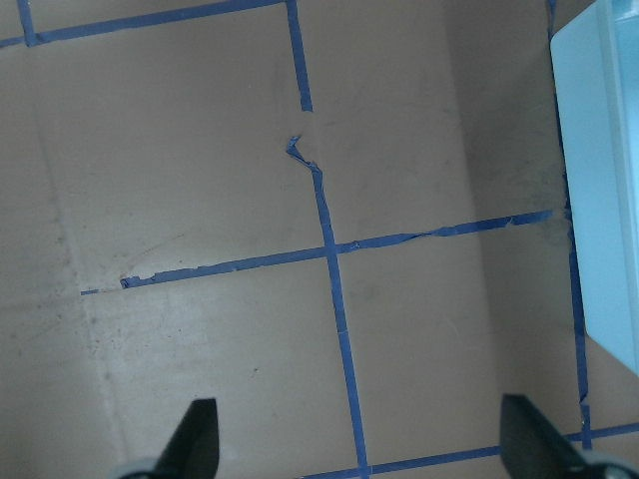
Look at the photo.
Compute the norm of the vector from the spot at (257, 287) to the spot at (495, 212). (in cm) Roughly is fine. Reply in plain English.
approx 25 centimeters
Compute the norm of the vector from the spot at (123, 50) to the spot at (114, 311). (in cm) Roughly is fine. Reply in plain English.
approx 25 centimeters
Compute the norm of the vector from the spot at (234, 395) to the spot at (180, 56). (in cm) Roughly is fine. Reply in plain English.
approx 34 centimeters
